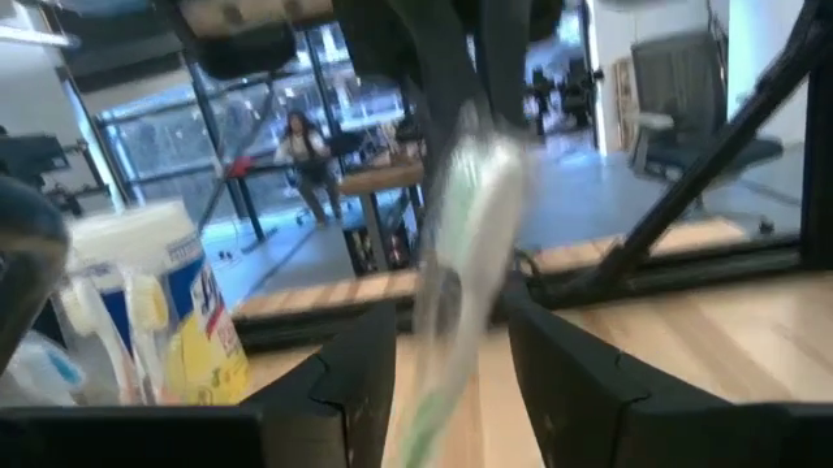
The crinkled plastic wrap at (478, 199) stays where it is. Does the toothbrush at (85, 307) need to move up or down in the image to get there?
up
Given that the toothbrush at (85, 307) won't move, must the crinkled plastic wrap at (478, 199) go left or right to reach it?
left
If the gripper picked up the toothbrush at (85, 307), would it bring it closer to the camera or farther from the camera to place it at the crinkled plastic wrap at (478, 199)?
closer
